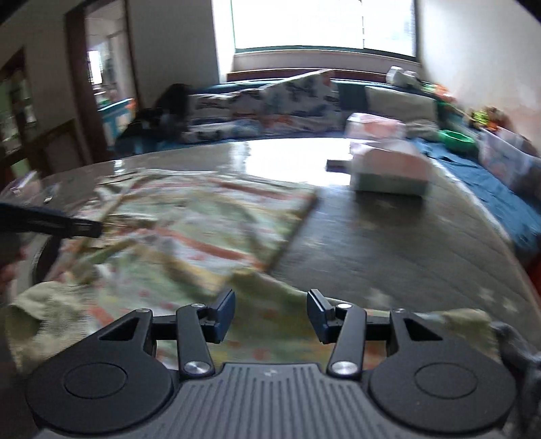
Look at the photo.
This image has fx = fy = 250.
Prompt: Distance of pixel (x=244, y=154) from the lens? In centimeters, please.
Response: 49.0 centimeters

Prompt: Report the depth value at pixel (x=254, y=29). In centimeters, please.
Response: 201.4 centimeters

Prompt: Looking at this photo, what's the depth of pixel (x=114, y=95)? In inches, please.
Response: 120.4 inches

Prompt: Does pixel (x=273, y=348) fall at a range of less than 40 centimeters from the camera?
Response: yes

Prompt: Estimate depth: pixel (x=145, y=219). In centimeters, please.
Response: 32.2 centimeters

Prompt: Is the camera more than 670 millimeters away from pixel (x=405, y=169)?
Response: no

